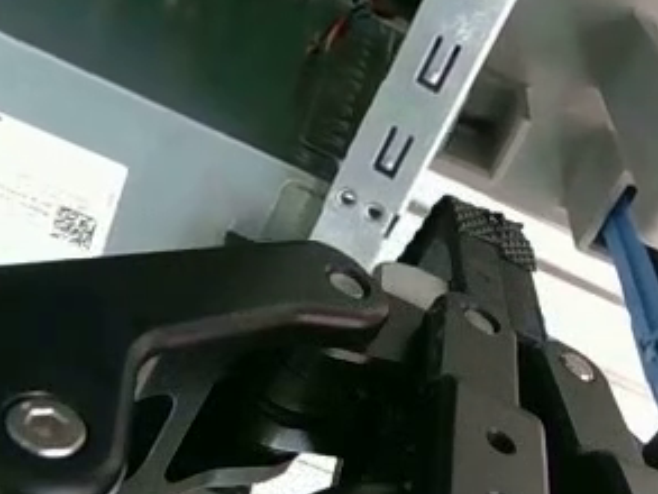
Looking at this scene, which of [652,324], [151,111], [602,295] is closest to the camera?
[151,111]

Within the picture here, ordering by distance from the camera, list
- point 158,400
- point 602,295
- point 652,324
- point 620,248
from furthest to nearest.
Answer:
1. point 602,295
2. point 620,248
3. point 652,324
4. point 158,400

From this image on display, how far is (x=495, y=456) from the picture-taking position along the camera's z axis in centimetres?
8.8

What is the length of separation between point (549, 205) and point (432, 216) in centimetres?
22.5

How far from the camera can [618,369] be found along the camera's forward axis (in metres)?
0.418

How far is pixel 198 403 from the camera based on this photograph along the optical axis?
10.0 cm

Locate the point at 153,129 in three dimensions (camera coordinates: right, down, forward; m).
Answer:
(-0.040, -0.027, 0.215)

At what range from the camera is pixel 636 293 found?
0.289 metres

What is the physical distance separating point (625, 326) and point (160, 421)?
1.144 feet

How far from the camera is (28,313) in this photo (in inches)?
3.36

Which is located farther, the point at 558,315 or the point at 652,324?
the point at 558,315

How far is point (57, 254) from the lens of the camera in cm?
23.6

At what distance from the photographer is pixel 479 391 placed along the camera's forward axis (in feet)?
0.327

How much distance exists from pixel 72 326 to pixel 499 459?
0.043 meters

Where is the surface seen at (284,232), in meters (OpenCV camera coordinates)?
(-0.011, -0.003, 0.223)

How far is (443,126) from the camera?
18.9cm

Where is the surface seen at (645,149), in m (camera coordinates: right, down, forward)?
(0.093, -0.029, 0.258)

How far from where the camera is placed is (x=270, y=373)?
0.350 ft

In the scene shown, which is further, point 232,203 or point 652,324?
point 652,324

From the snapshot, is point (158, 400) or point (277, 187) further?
point (277, 187)

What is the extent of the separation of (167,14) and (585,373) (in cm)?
17.8

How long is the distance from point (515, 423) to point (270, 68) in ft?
0.586

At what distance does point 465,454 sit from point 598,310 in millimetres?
338
